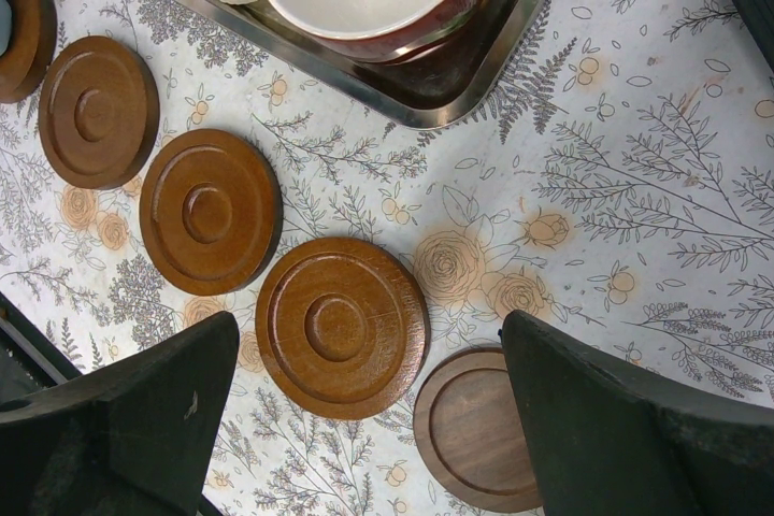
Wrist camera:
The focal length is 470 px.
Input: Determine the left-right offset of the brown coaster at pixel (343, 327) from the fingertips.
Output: Best guess: 16 mm to the left.
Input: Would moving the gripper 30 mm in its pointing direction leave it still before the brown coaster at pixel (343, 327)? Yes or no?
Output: Yes.
